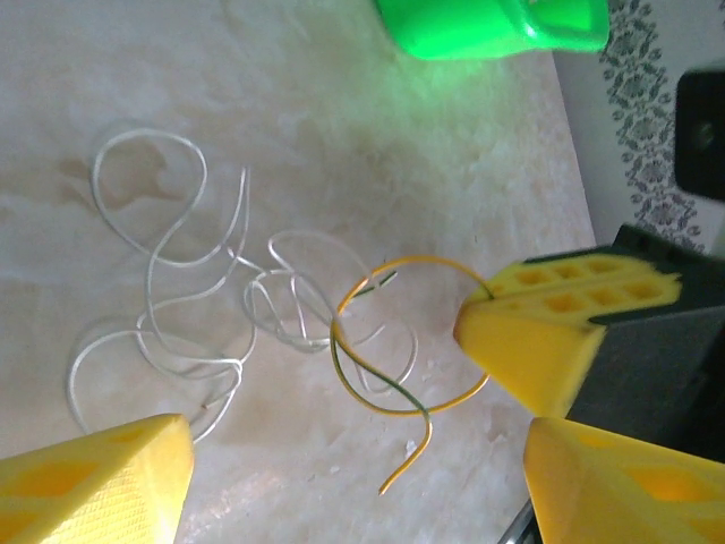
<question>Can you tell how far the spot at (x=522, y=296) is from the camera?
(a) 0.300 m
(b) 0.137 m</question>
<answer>b</answer>
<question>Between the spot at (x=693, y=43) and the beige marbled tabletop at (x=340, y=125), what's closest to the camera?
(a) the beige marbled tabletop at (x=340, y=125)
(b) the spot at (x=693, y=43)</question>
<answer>a</answer>
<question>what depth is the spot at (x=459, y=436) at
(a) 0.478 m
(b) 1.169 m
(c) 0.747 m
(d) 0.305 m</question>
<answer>d</answer>
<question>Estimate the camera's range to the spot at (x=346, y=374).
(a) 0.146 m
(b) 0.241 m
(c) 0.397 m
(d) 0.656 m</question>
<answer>b</answer>
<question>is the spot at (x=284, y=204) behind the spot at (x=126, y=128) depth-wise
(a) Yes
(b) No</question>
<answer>a</answer>
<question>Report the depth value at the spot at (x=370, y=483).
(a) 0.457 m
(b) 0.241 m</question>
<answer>b</answer>
